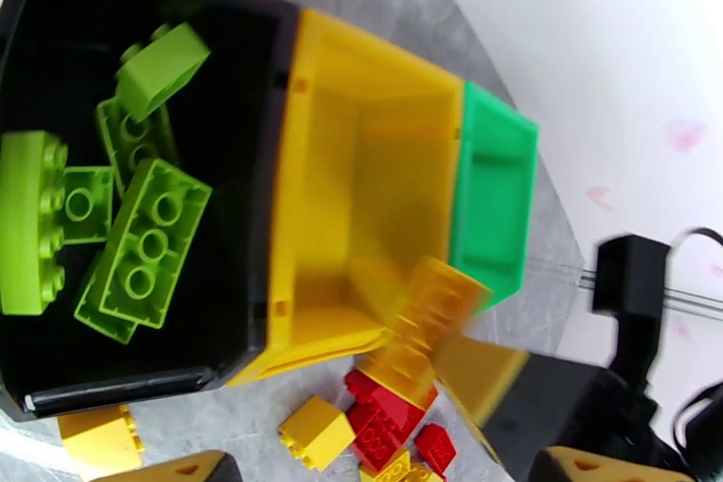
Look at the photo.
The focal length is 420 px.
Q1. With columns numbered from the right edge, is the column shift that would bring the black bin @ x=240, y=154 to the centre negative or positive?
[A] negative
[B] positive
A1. [A]

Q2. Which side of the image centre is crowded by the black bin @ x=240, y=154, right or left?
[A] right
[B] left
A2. [B]

